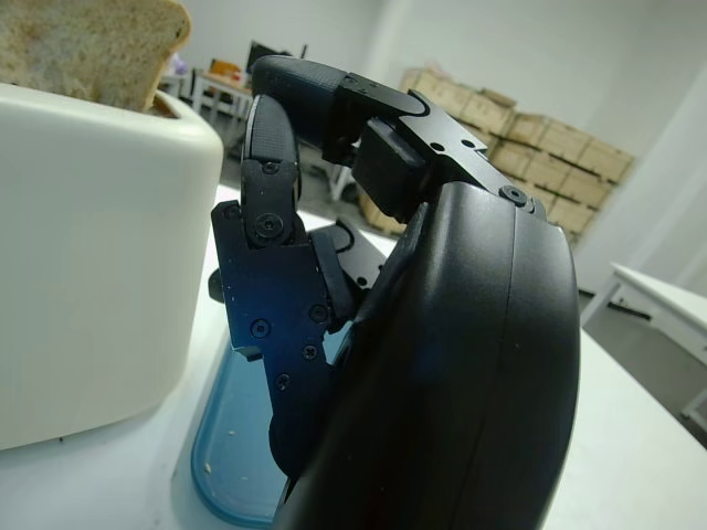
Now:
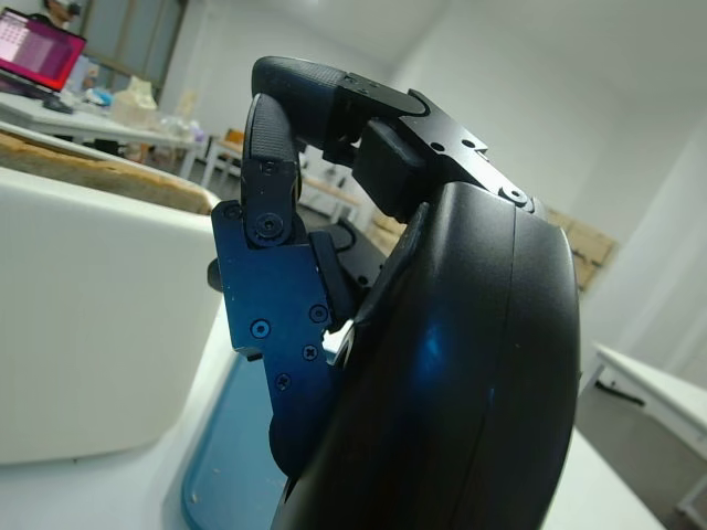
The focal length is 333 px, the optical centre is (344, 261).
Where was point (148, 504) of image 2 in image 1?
[155, 478]
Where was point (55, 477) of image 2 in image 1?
[43, 460]
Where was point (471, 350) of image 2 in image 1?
on the gripper
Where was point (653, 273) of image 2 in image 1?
[671, 187]
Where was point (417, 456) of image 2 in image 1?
on the gripper
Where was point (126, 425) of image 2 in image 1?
[118, 395]
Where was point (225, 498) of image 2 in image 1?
[243, 462]
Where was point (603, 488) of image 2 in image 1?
[635, 409]
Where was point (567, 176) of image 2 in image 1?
[584, 85]
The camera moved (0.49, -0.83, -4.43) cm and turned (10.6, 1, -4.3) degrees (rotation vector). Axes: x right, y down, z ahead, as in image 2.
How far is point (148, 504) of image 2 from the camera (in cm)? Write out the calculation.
In image 1: (155, 478)
Lens distortion: small
Without the rotation = (155, 478) rotated by (-10.6, -1, 4.3) degrees = (96, 564)
Parallax in y = 564 − 504 = 60 px
Pixels from centre = 564 − 261 = 303 px
Depth = (focal length × move down − pixels from centre × move ahead) / parallax = (333 × (-0.83) − 303 × (-4.43)) / 60 = (-276.39 − (-1342.29)) / 60 = 1065.9 / 60 = 17.8 cm
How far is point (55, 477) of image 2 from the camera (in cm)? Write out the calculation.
In image 1: (43, 460)
Lens distortion: too large to triangulate
Depth ≈ 17.4 cm
